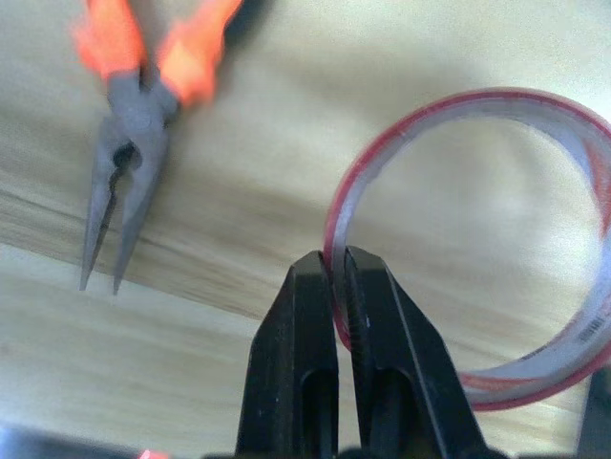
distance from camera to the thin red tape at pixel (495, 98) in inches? 4.1
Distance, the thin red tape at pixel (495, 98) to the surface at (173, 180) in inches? 4.1
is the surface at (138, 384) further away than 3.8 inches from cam Yep
